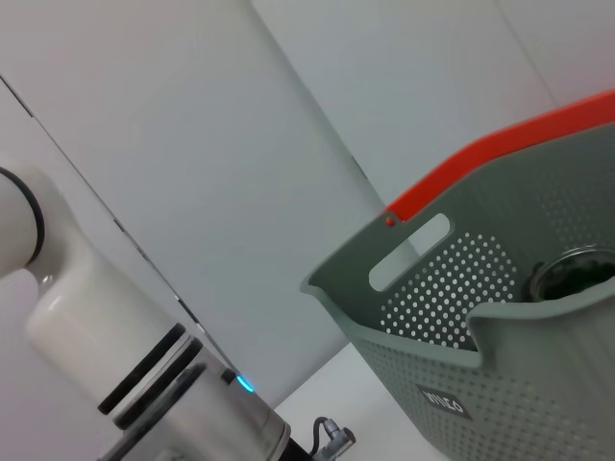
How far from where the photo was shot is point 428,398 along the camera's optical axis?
0.42m

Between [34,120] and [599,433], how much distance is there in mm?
722

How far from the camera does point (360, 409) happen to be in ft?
2.22

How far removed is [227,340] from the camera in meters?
0.82

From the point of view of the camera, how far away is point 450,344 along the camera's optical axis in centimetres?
58.7

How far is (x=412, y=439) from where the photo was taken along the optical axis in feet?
1.85

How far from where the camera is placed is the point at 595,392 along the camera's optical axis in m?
0.26

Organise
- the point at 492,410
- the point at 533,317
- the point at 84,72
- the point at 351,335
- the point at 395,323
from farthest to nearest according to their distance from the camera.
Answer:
the point at 84,72
the point at 395,323
the point at 351,335
the point at 492,410
the point at 533,317

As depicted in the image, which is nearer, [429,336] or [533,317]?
[533,317]

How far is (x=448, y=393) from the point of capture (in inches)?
14.70

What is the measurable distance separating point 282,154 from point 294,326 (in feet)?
0.83

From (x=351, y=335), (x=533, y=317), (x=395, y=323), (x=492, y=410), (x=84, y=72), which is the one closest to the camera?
(x=533, y=317)

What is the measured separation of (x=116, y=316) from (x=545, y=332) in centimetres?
26.7

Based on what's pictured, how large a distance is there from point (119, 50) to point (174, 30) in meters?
0.08

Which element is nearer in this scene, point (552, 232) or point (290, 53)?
point (552, 232)

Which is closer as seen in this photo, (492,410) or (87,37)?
(492,410)

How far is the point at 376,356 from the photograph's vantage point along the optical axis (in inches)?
18.41

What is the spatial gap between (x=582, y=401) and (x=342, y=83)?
0.62m

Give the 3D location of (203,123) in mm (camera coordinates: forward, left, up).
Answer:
(820, 154, 156)

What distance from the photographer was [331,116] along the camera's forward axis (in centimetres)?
88.6

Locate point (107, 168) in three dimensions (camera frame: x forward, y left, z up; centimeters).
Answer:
(77.3, 27.2, 8.7)

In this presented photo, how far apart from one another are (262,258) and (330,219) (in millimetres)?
121

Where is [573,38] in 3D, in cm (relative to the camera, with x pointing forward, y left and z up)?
(50.4, -22.3, 16.8)
